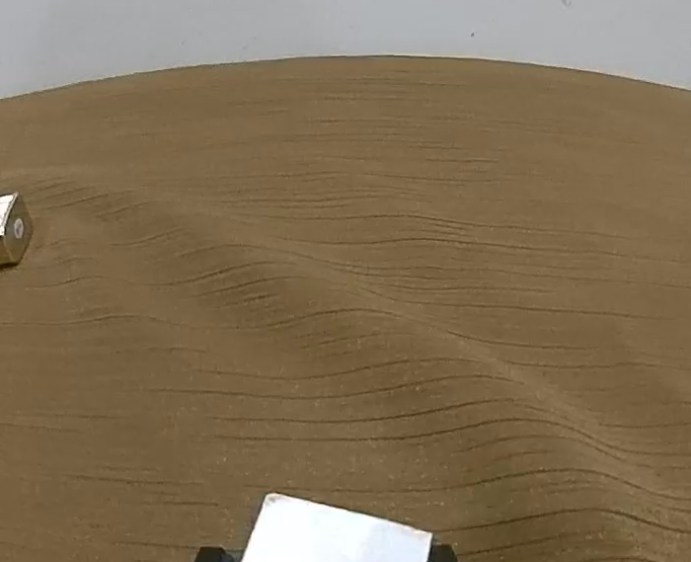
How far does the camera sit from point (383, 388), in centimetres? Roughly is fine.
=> 15 centimetres
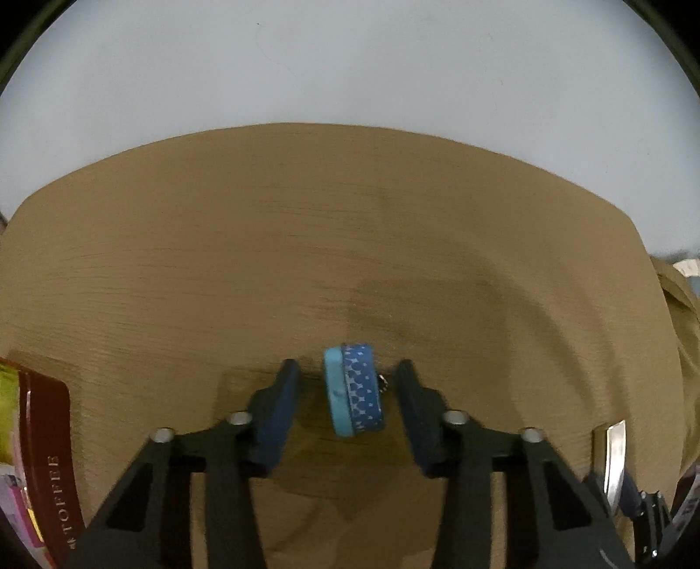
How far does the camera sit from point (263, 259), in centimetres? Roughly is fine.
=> 14 centimetres
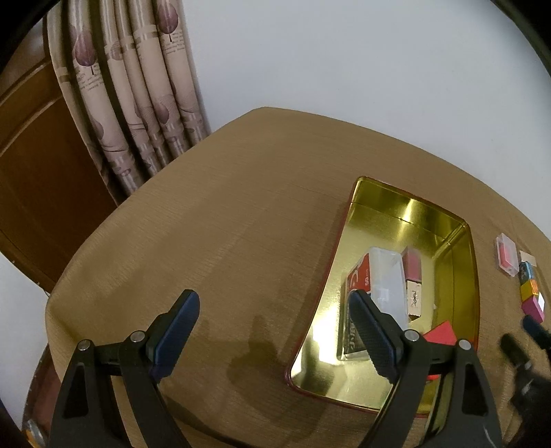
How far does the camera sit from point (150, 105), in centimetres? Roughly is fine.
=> 53 centimetres
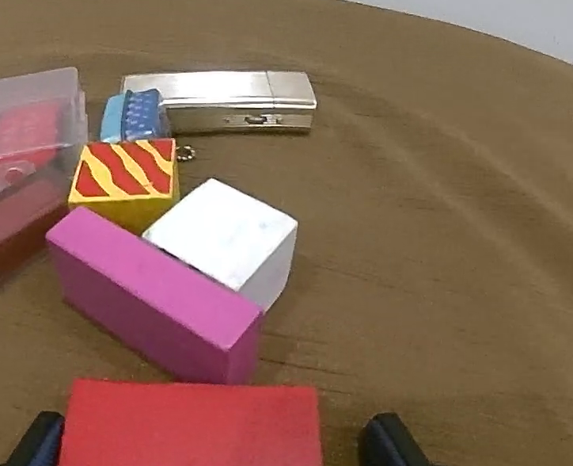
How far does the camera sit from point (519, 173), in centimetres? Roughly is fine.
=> 23 centimetres
